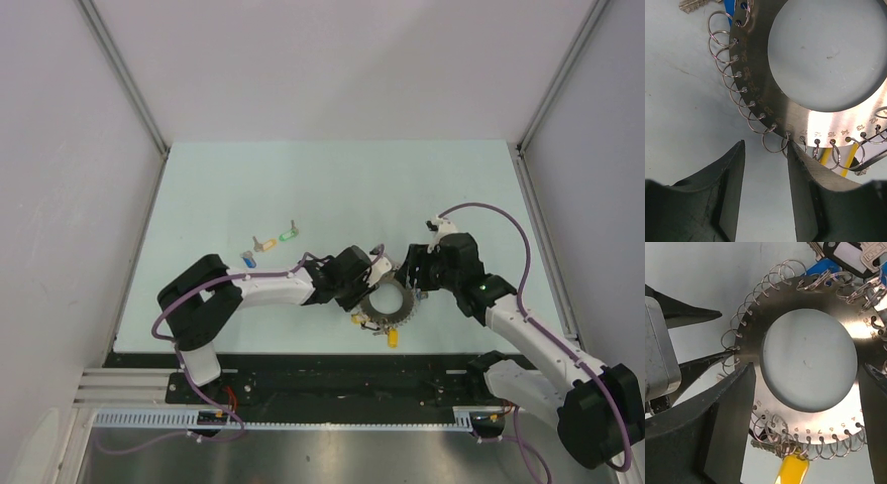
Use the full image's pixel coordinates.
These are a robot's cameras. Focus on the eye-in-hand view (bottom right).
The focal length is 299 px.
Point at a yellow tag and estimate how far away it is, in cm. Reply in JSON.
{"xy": [790, 475], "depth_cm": 26.0}
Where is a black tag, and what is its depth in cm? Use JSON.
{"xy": [840, 249], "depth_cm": 23.7}
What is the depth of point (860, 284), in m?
0.231
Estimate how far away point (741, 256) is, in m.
0.276
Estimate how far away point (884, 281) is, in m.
0.220
